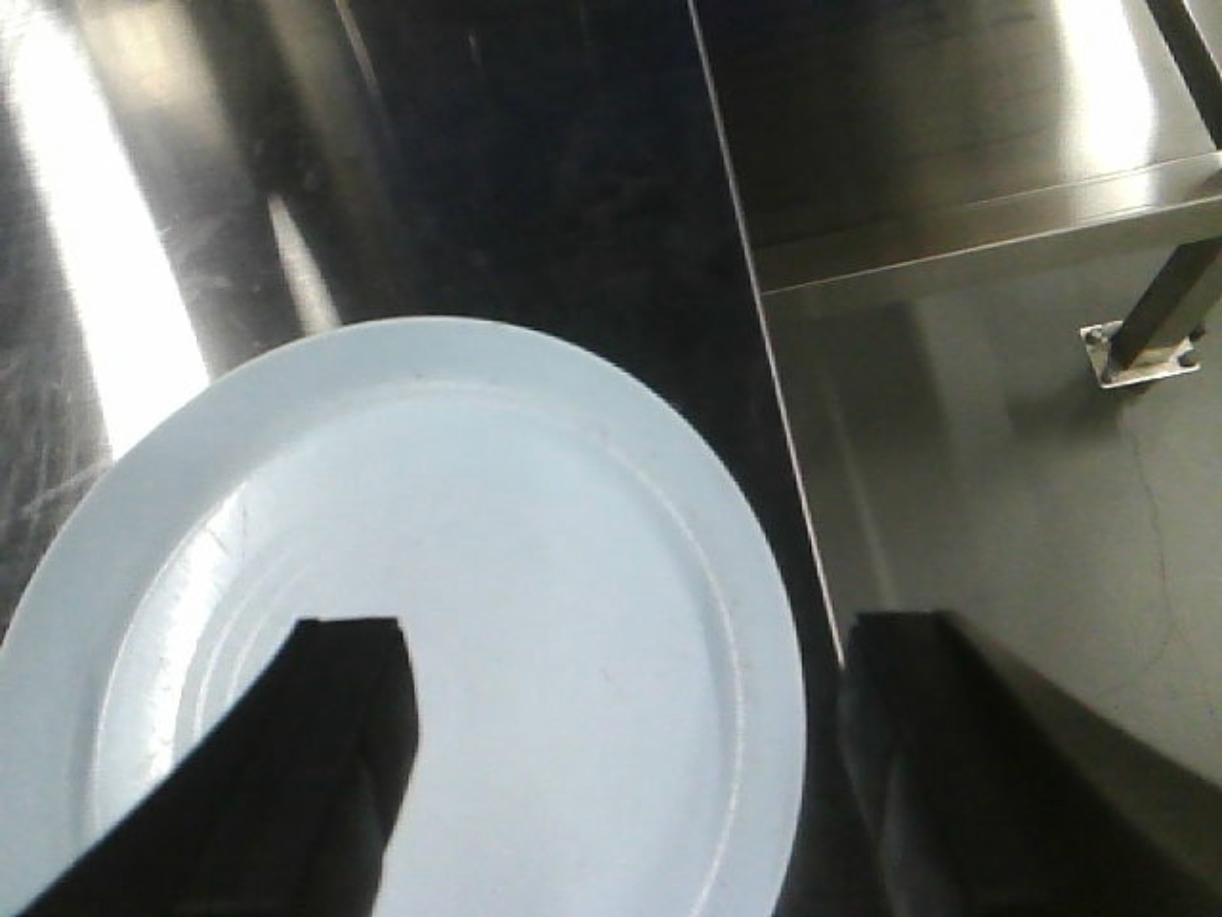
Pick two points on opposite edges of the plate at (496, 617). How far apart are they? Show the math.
Actual size ~ 18.5 cm
Edges: (16, 617), (789, 617)
Size in pixels = 789 - 16 = 773 px
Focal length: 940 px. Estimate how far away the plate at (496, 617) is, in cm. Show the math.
Depth = focal length * actual size / size in pixels = 940 * 18.5 / 773 = 22.5 cm
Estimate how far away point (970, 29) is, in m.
0.817
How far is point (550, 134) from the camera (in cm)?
29.0
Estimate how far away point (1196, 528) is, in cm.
94.5
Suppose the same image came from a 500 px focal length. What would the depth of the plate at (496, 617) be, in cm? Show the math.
Depth = focal length * actual size / size in pixels = 500 * 18.5 / 773 = 12.0 cm
